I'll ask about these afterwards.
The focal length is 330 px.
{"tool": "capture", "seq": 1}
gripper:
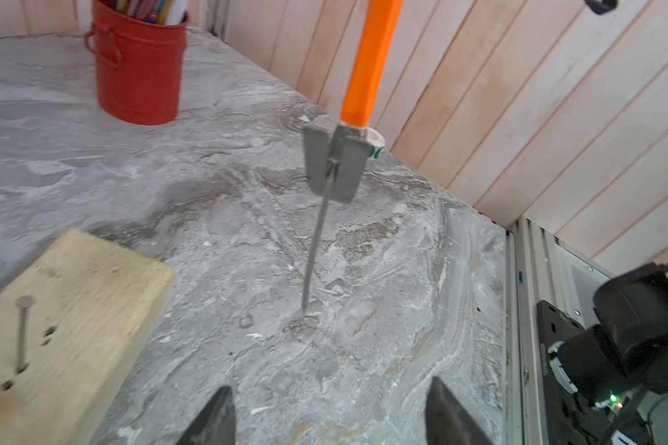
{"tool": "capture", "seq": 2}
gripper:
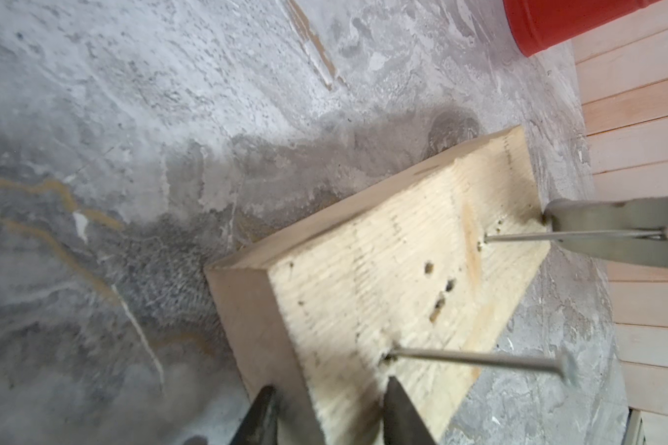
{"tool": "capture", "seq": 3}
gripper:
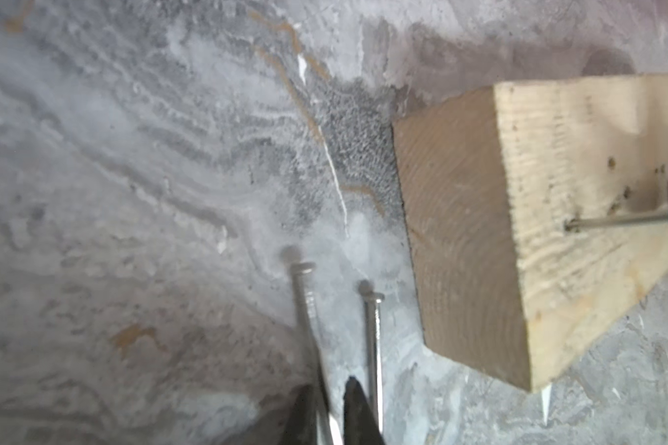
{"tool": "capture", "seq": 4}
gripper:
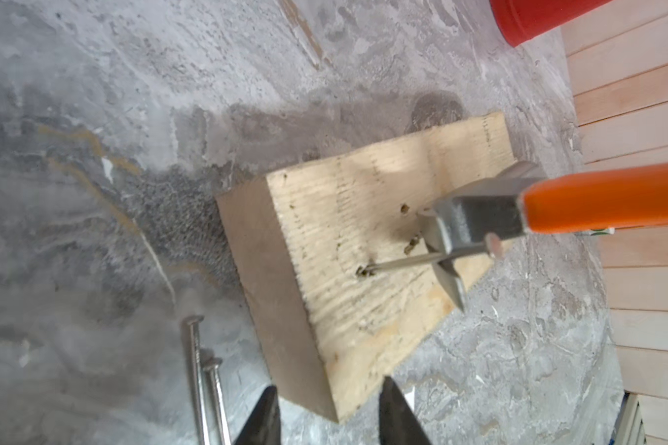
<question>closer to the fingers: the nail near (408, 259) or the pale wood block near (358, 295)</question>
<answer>My pick is the pale wood block.</answer>
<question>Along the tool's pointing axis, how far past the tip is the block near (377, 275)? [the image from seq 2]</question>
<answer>Around 1.8 cm to go.</answer>
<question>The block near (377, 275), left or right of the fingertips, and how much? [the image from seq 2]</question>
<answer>For the block near (377, 275): 1.4 cm to the right.</answer>
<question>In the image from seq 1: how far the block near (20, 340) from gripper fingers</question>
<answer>Close to 18.3 cm.</answer>
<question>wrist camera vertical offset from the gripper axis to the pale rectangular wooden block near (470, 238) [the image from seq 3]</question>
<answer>Just 3.8 cm up.</answer>
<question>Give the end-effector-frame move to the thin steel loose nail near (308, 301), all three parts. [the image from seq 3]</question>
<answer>0.7 cm to the left, 2.0 cm up and 1.4 cm forward to reach the thin steel loose nail near (308, 301).</answer>
